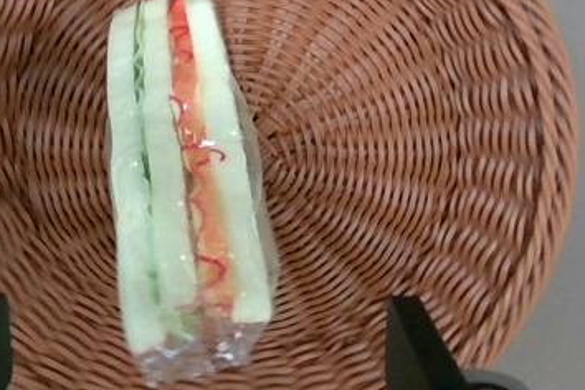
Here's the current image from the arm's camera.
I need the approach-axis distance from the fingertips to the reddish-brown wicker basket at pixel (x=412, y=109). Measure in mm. About 151 millimeters.
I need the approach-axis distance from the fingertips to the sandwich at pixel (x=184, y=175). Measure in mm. About 71 millimeters.
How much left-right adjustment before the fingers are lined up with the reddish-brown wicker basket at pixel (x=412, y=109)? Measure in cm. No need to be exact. Right by 9 centimeters.
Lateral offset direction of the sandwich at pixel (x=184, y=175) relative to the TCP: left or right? Left.
